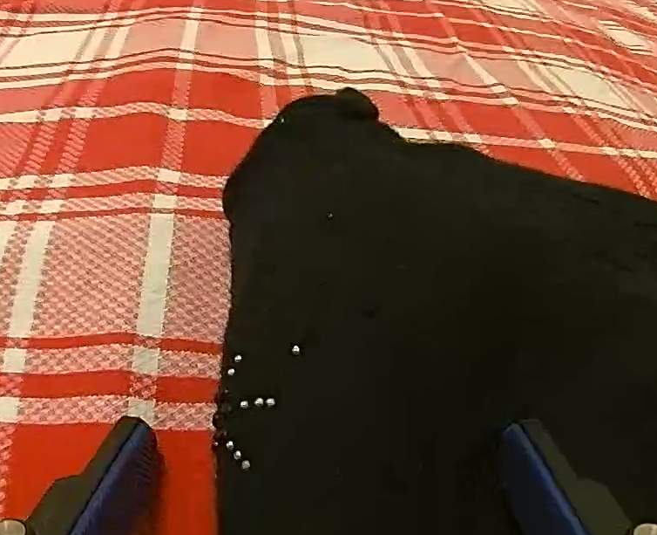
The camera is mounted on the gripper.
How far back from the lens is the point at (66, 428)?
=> 11.4 cm
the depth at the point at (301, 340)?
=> 12.1 cm
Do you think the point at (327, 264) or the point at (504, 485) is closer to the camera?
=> The point at (504, 485)
